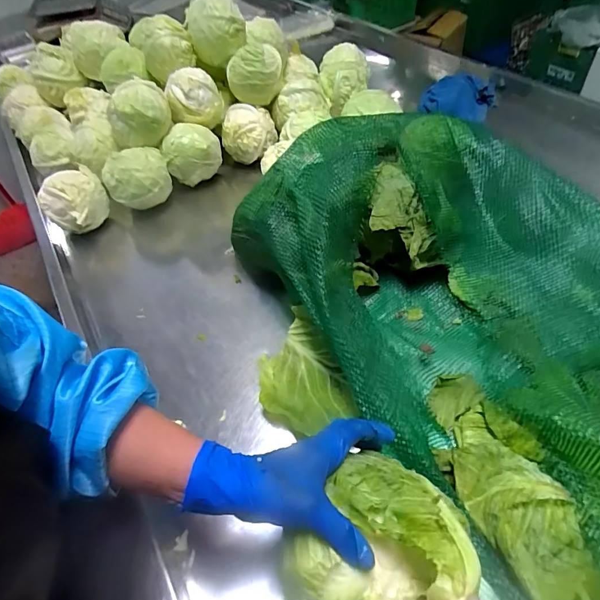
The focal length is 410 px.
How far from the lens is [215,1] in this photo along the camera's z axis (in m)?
1.04

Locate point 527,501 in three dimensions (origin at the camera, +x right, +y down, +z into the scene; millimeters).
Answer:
(221, 196, 398)

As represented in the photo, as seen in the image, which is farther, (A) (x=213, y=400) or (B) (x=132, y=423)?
(A) (x=213, y=400)

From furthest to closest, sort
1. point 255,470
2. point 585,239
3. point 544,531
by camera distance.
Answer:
point 585,239, point 544,531, point 255,470

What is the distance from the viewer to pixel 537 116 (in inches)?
40.96

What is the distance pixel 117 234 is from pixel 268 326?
492mm

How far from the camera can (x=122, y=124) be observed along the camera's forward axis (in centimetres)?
88.9

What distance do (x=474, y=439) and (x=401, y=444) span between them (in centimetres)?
10.2

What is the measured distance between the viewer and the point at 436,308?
620 millimetres

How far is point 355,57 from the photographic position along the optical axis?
1120 millimetres

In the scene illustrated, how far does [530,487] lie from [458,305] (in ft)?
0.91

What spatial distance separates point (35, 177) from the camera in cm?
111.5

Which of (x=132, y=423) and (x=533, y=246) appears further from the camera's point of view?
(x=533, y=246)

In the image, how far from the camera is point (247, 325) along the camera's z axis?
0.63 metres

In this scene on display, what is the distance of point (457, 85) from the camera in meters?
1.04

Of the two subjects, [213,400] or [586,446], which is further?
[213,400]

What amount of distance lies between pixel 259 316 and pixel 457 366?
296 mm

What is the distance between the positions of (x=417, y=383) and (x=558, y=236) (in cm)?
32.1

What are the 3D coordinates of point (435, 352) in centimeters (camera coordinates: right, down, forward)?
(18.5, 7.2, 56.1)

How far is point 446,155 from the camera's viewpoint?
2.304 ft

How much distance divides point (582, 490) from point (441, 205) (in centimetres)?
40.2

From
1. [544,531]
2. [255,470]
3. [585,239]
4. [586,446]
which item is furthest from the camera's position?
[585,239]

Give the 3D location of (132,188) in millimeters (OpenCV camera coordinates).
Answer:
(-342, -227, 838)
